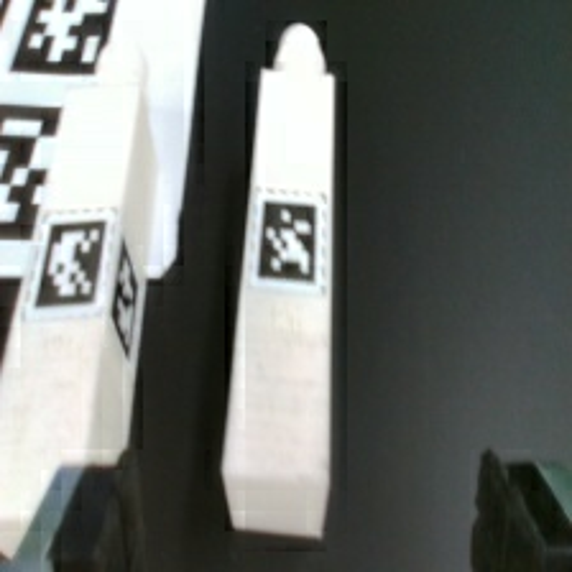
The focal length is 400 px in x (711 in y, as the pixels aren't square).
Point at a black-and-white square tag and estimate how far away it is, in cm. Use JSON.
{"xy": [60, 37], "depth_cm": 22.6}
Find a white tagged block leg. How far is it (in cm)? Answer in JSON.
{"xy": [277, 443], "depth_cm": 11.6}
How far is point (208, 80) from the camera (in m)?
0.22
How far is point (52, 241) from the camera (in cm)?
14.4
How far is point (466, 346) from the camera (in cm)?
16.4
